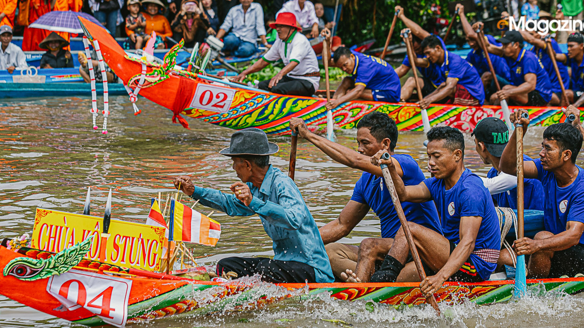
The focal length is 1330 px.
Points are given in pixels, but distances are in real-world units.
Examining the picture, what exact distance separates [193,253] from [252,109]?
7820 mm

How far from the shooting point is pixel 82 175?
14.4 meters

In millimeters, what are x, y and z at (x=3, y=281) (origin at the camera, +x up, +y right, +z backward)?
(-616, -1515, -6969)

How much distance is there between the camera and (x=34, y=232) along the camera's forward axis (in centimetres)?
812

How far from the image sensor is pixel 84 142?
58.3 feet

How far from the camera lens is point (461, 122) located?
1921cm

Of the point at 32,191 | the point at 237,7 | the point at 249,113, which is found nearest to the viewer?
the point at 32,191

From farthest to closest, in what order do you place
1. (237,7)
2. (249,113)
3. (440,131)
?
(237,7)
(249,113)
(440,131)

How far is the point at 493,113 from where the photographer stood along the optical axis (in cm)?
1914

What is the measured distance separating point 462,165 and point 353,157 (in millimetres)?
672

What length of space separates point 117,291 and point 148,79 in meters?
9.12

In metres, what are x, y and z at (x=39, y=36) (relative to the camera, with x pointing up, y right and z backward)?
(2.64, -5.24, -27.58)

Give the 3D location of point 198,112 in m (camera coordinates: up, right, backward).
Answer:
(0.68, -1.24, -17.47)

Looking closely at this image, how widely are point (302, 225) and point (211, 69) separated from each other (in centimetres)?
1939

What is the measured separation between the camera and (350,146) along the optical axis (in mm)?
17848

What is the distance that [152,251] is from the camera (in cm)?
819

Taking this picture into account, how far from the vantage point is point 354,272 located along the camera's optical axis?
855 centimetres

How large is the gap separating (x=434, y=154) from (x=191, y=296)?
170 cm

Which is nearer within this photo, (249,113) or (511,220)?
(511,220)

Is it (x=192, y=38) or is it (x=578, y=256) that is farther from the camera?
(x=192, y=38)

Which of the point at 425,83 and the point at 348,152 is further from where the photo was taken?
the point at 425,83

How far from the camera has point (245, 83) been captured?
20648 millimetres

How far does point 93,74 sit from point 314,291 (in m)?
7.61
